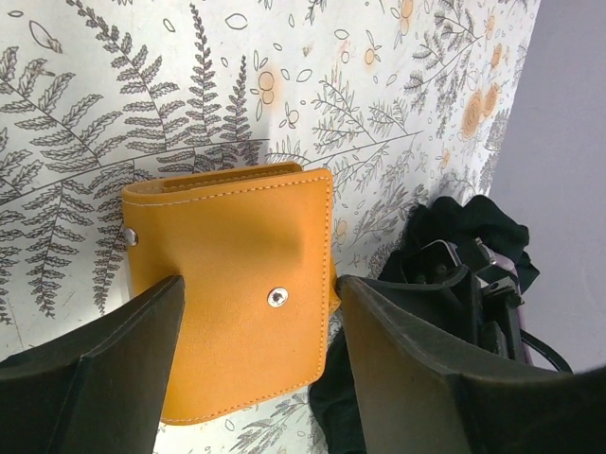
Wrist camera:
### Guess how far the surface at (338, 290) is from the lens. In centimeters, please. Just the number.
19.0

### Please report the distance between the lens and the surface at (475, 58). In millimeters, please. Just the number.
331

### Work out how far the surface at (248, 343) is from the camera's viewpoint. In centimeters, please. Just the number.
16.4

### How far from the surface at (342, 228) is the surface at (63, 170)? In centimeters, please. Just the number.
16.7

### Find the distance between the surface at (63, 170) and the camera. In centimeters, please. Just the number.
11.7

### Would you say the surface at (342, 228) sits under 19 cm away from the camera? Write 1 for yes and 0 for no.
0

